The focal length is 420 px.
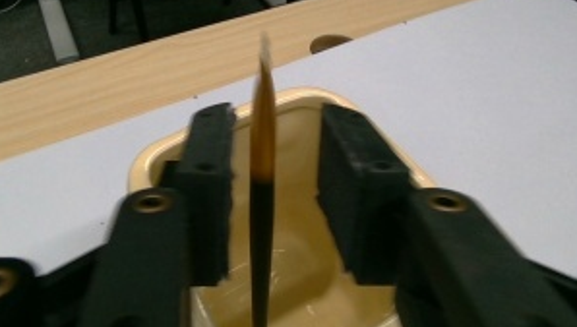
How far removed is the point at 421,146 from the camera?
0.291m

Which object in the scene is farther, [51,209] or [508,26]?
[508,26]

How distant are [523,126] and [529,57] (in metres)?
0.089

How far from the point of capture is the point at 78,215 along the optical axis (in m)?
0.230

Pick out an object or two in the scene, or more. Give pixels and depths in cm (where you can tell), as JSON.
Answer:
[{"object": "brush", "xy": [260, 219]}, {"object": "cup", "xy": [324, 295], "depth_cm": 21.1}]

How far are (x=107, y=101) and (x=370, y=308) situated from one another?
240 millimetres

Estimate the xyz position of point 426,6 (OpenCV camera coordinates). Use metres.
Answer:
(0.141, -0.162, 0.438)

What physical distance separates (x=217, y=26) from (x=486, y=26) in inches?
9.63

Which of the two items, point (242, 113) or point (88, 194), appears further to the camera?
point (88, 194)

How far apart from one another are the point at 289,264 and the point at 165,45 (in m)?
0.241

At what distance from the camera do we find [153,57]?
349 mm

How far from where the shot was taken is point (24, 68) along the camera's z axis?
119.5 cm

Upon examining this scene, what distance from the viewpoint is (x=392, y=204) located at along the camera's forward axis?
82mm

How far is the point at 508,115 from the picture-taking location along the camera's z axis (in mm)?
321

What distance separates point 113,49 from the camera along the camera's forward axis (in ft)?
4.214

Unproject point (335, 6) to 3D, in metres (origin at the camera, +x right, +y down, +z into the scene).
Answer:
(0.047, -0.159, 0.425)

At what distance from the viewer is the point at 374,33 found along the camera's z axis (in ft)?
1.193

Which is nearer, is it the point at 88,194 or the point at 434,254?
the point at 434,254
